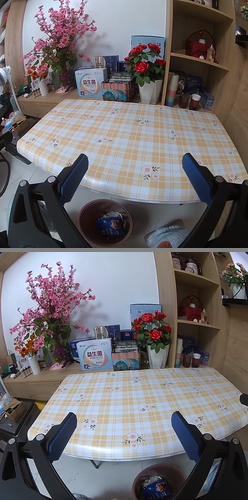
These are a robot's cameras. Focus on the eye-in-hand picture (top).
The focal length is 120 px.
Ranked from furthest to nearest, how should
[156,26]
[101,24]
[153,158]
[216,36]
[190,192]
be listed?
[101,24] → [156,26] → [216,36] → [153,158] → [190,192]

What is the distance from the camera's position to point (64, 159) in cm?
42.4

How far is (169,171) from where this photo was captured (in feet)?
1.202

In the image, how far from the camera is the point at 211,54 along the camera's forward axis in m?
0.503

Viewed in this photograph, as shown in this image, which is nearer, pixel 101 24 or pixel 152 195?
pixel 152 195

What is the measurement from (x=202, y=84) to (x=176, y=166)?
870mm

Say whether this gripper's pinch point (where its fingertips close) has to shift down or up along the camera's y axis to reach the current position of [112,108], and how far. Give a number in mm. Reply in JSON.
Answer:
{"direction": "up", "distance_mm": 133}

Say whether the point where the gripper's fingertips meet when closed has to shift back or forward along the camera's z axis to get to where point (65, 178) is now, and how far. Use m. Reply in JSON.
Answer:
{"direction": "back", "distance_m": 0.054}

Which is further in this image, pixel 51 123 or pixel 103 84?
pixel 103 84

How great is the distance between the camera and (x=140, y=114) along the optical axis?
0.667m

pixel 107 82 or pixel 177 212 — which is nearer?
pixel 177 212

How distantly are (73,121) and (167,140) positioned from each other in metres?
0.505

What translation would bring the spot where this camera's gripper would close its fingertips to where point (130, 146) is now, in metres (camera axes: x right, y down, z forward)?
(0.014, 0.057, 0.345)

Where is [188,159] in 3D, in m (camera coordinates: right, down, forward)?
(0.060, 0.033, 0.095)

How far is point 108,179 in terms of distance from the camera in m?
0.359

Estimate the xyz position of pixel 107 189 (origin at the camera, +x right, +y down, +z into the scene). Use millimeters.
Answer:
(-59, 210, 337)

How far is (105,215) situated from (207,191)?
2.470ft

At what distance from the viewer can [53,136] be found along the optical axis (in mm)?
532

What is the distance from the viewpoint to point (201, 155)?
0.401m

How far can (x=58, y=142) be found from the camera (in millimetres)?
498

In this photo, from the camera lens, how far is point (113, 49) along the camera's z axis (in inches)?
36.90

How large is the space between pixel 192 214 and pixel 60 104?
4.270 feet

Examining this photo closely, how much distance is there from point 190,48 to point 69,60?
3.890 ft

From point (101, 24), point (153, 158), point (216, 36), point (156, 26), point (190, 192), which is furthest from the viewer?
point (101, 24)

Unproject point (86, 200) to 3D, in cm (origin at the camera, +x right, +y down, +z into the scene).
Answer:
(-28.6, 55.4, 69.6)

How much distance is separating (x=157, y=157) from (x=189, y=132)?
24.2cm

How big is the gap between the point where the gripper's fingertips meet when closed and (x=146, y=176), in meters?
0.277
